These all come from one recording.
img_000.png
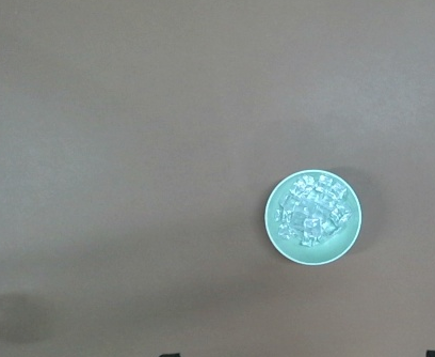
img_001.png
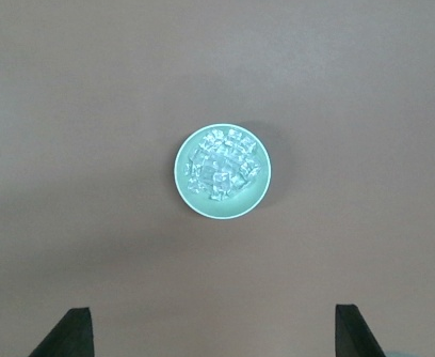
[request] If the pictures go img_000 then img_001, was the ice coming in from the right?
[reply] Yes.
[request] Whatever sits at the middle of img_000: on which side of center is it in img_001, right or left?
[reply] Left.
